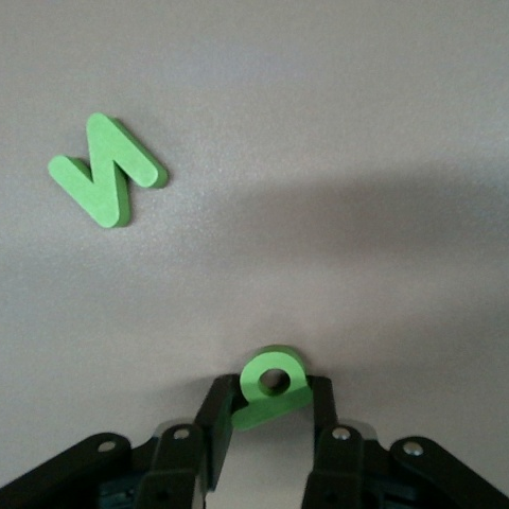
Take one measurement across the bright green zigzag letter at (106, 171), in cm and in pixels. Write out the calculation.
Physical size ~ 3.1 cm
Endpoints: (76, 202), (137, 141)
Apparent size = sqrt((137 - 76)**2 + (202 - 141)**2) = 86 px
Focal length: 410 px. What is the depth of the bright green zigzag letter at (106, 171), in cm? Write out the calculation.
Depth = focal length * physical size / apparent size = 410 * 3.1 / 86 = 14.8 cm
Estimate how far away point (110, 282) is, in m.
0.154
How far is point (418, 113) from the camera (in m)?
0.142
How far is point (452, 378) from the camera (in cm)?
15.3
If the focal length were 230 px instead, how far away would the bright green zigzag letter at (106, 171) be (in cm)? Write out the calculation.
Depth = focal length * physical size / apparent size = 230 * 3.1 / 86 = 8.3 cm
